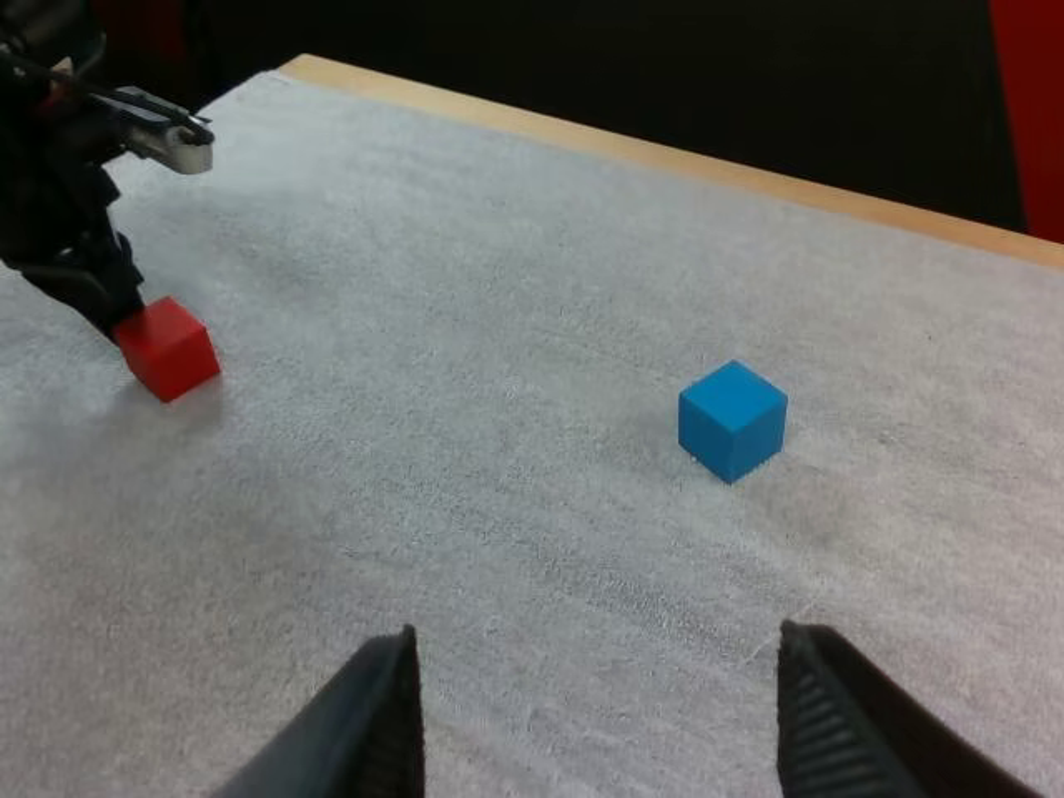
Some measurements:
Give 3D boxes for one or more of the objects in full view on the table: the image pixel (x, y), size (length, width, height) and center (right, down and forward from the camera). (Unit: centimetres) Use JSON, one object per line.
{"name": "blue cube", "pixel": [732, 419], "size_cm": [4.4, 4.3, 3.8], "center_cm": [10.6, 1.6, 53.5]}

